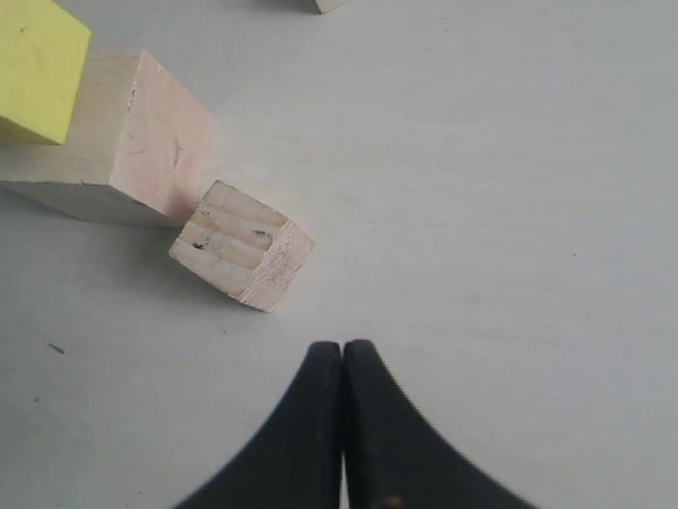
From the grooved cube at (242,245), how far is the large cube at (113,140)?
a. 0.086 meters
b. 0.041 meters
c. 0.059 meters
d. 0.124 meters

a.

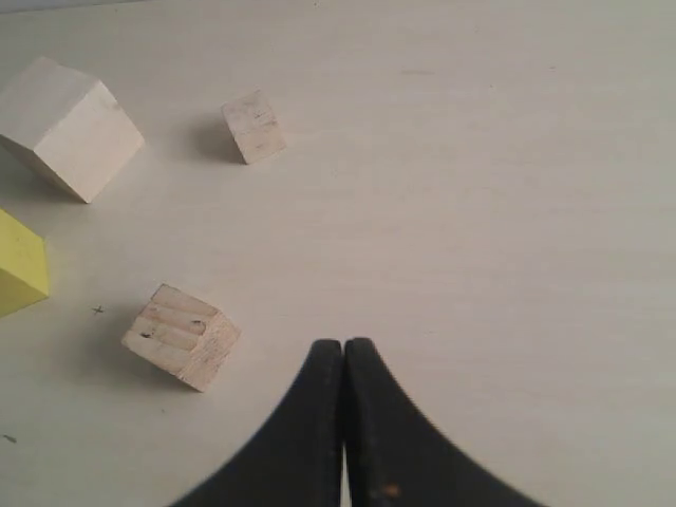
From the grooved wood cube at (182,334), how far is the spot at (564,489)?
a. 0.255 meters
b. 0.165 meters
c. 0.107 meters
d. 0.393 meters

a.

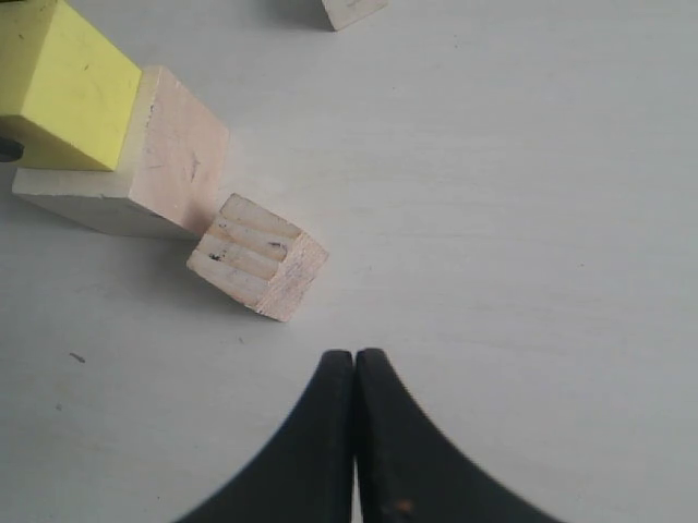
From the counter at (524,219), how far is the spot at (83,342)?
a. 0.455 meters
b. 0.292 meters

b.

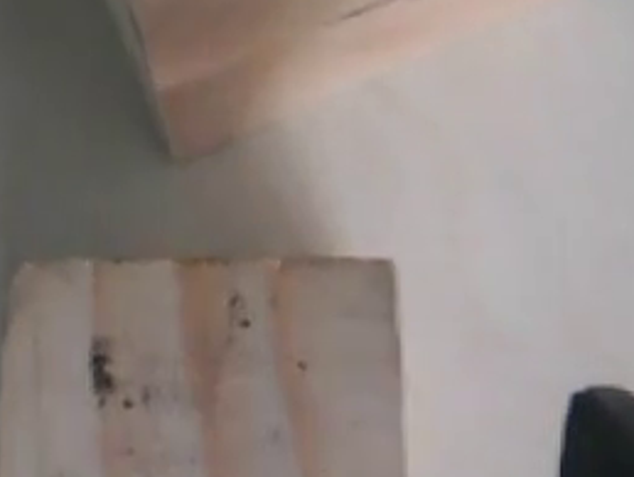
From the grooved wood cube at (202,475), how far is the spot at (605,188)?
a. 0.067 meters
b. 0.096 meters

b.

